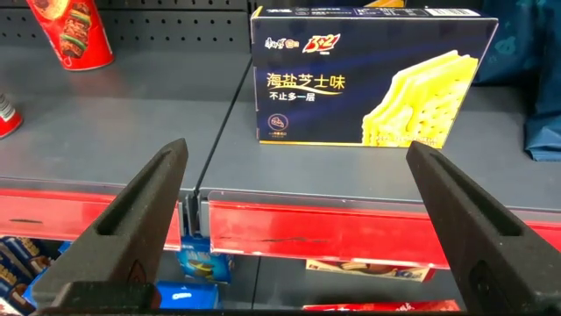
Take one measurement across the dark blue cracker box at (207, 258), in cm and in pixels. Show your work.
Real size ~ 10.6 cm
Opposite edges: (177, 255), (232, 262)
Size in pixels = sqrt((232 - 177)**2 + (262 - 255)**2) = 55 px
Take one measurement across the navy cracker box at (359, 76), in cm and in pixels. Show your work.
Real size ~ 16.3 cm
Opposite edges: (254, 75), (472, 78)
Size in pixels = sqrt((472 - 254)**2 + (78 - 75)**2) = 218 px
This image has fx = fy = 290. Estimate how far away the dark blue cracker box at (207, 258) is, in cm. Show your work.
Depth = focal length * real size / size in pixels = 290 * 10.6 / 55 = 55.9 cm
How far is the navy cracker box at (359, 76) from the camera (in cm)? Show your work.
Depth = focal length * real size / size in pixels = 290 * 16.3 / 218 = 21.7 cm
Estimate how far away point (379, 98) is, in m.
0.227
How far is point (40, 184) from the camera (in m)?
0.228
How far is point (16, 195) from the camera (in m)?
0.225
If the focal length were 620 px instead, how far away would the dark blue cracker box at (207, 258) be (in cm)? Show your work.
Depth = focal length * real size / size in pixels = 620 * 10.6 / 55 = 119.5 cm
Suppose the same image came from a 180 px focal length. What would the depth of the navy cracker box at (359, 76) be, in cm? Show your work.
Depth = focal length * real size / size in pixels = 180 * 16.3 / 218 = 13.5 cm
